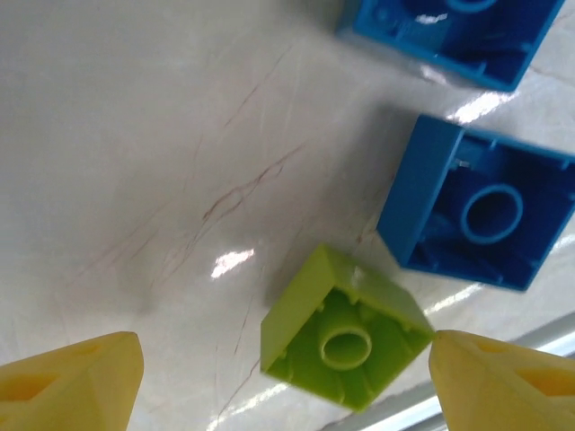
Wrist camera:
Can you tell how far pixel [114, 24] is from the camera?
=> about 0.076 m
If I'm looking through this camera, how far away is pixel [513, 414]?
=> about 0.062 m
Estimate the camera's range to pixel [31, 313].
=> about 0.104 m
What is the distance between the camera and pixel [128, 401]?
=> about 0.084 m
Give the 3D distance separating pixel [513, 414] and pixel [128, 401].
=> about 0.082 m
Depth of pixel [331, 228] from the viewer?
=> about 0.098 m
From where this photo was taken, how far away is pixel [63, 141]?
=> about 0.085 m
